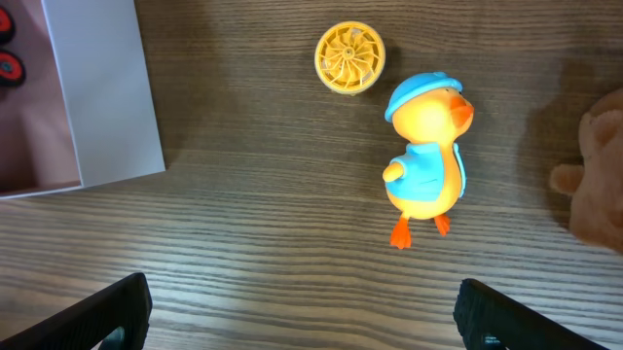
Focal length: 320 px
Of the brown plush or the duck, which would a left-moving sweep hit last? the duck
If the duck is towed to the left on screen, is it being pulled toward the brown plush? no
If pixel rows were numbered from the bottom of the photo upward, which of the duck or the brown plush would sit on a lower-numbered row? the brown plush
